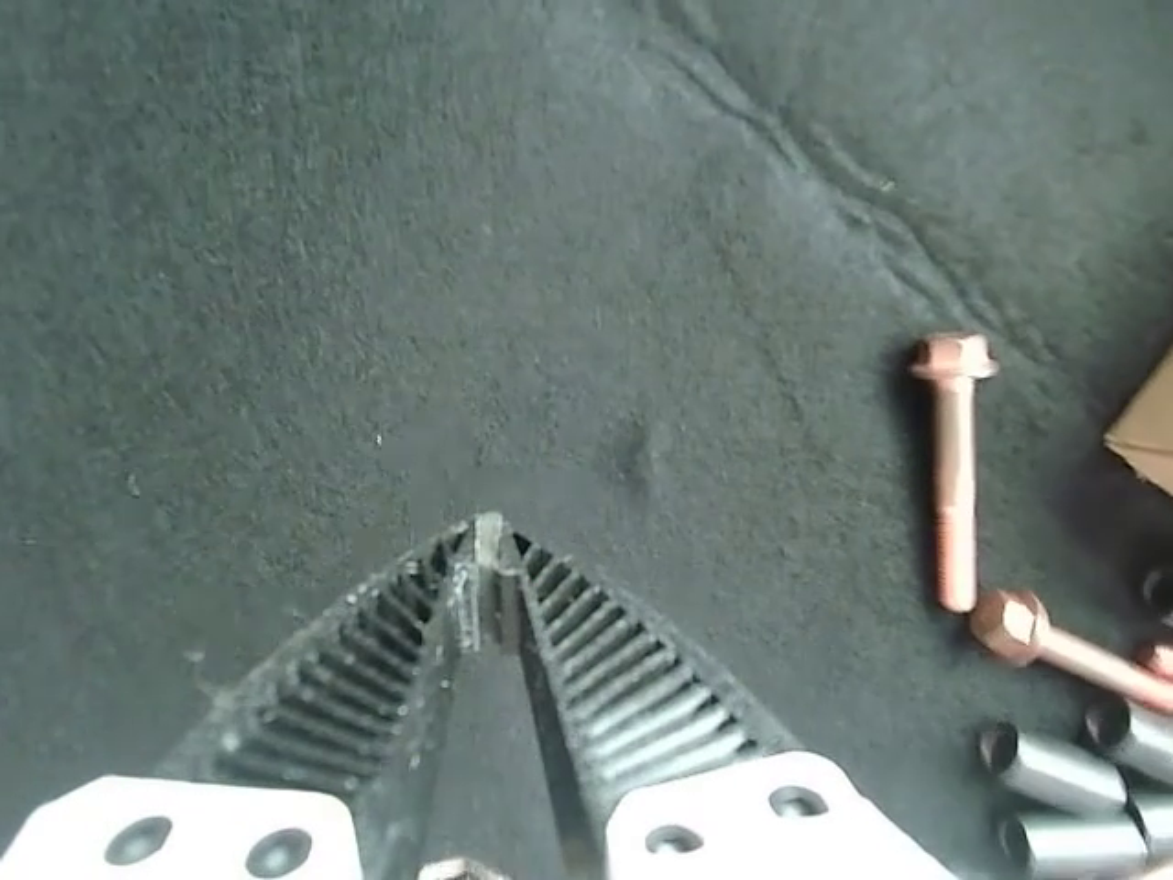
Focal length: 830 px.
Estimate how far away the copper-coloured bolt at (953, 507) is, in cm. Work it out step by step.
Physical size ≈ 7.1 cm
Edge pixels: (953, 334), (953, 611)
Size in the image = 611 - 334 = 277 px
Distance from the camera = focal length · physical size / size in the image = 830 · 7.1 / 277 = 21.3 cm
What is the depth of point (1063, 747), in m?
0.222
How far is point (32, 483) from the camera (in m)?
0.202
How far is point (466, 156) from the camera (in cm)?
20.0
